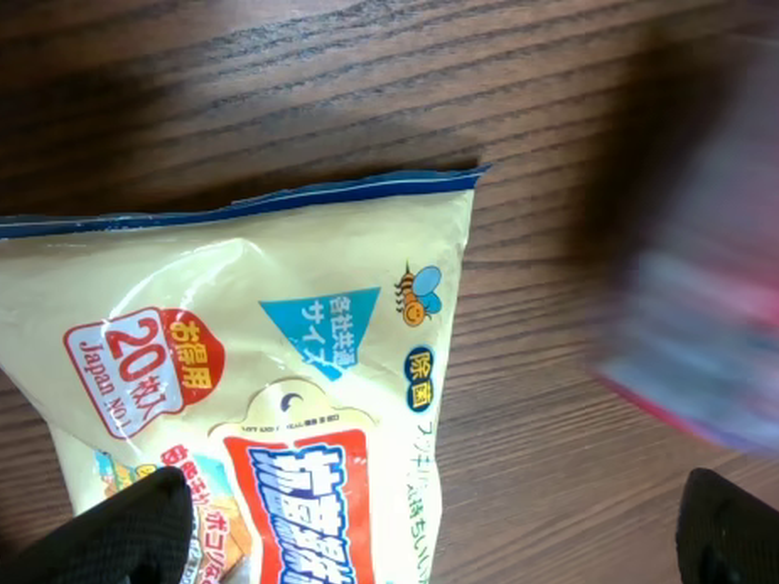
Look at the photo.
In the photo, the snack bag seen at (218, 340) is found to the left of the gripper.
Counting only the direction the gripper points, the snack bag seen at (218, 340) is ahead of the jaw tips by 5.1 centimetres.
